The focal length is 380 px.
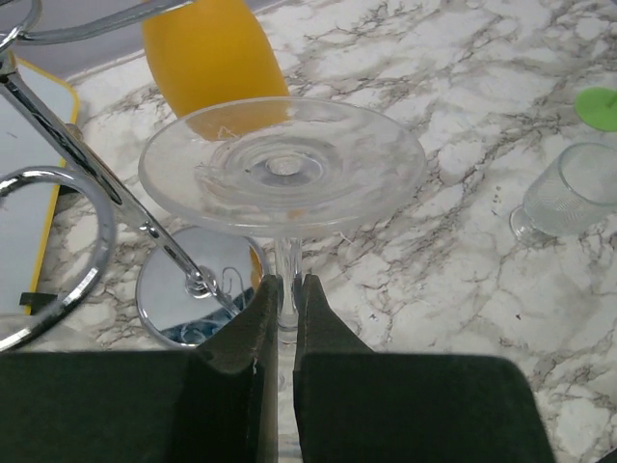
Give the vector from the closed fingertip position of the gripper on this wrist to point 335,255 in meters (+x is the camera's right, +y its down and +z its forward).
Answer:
(0.033, 0.003, 0.281)

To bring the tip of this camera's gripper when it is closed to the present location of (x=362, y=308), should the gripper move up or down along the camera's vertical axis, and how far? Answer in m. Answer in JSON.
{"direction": "down", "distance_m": 0.058}

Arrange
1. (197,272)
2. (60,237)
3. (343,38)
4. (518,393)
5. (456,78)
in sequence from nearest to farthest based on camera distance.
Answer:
(518,393)
(197,272)
(60,237)
(456,78)
(343,38)

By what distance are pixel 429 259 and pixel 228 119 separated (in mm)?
359

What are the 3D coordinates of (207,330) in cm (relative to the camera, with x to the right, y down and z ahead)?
(-10.5, 9.5, 38.0)

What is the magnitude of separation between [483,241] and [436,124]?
6.74 inches

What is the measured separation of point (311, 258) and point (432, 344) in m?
0.157

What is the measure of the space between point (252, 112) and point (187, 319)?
31.9cm

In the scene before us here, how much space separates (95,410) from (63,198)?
53.0 cm

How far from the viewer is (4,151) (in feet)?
1.350

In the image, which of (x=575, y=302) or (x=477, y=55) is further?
(x=477, y=55)

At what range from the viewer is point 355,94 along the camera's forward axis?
524 mm

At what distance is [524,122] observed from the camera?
1.638 feet

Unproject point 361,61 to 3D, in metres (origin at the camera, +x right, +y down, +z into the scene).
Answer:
(0.072, -0.256, 0.550)

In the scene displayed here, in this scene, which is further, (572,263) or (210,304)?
(572,263)

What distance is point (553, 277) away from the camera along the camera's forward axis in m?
0.414

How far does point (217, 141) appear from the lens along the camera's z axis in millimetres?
99

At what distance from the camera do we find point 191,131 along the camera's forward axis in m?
0.101

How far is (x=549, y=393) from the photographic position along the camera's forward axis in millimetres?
368

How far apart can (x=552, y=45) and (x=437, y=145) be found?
0.869 ft

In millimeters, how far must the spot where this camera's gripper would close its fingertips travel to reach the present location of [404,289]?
287

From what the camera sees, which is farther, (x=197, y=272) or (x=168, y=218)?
(x=168, y=218)

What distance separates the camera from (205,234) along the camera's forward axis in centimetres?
42.3

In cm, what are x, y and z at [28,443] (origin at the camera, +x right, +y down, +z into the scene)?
(-2.2, 1.6, 2.9)

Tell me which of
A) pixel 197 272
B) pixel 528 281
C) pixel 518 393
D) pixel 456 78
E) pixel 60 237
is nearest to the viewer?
pixel 518 393

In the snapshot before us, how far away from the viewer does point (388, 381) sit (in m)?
0.032

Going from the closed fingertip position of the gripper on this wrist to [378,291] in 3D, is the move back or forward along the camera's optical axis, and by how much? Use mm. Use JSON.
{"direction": "forward", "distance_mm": 263}
